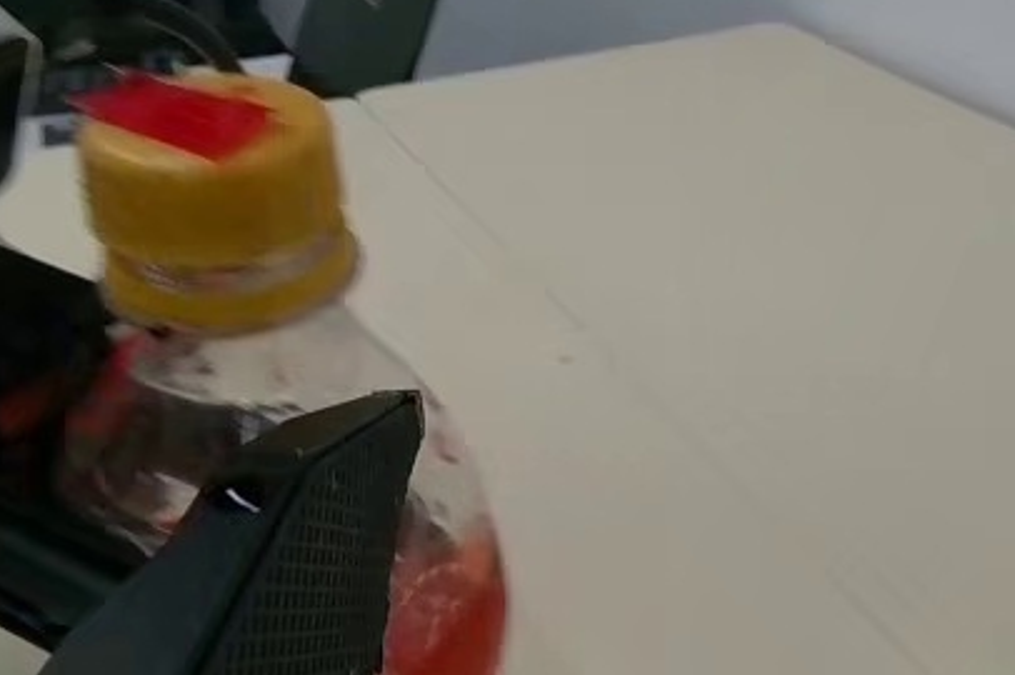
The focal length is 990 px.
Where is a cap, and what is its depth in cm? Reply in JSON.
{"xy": [211, 203], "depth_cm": 11.6}
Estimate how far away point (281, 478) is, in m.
0.074
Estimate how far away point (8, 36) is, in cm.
14.5
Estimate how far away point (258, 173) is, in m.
0.118
